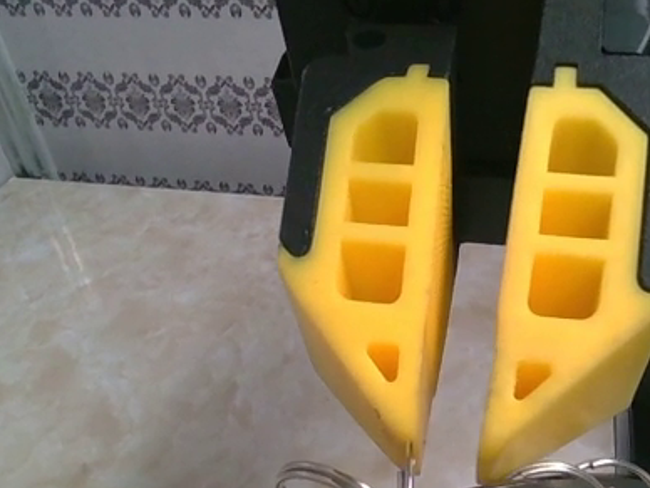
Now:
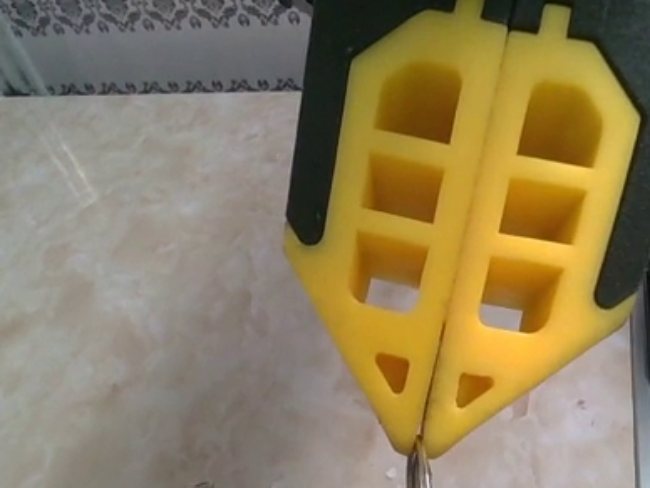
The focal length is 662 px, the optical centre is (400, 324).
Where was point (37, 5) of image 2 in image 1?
[64, 99]
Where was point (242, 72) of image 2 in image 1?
[249, 177]
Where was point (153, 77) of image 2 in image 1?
[163, 174]
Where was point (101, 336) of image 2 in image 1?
[77, 414]
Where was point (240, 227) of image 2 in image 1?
[232, 319]
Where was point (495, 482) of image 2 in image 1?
out of view
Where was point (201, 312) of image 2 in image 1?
[184, 399]
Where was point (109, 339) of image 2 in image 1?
[85, 418]
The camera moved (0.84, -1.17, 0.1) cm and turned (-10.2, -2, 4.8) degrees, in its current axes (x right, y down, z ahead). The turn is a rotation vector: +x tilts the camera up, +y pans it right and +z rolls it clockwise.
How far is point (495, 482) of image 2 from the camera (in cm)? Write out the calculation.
In image 1: out of view, so can't triangulate
Depth ≈ 39.4 cm
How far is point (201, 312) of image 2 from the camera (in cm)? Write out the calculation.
In image 1: (184, 399)
Lens distortion: small
With the camera's turn undone = (184, 399) rotated by (10.2, 2, -4.8) degrees = (213, 297)
Disparity in y = 297 - 312 = -15 px
Pixels from centre = 297 - 324 = -27 px
Depth = (focal length × move down - pixels from centre × move ahead) / disparity = (662 × (-1.17) - (-27) × 0.1) / (-15) = (-774.54 - (-2.7)) / (-15) = -771.84 / (-15) = 51.5 cm
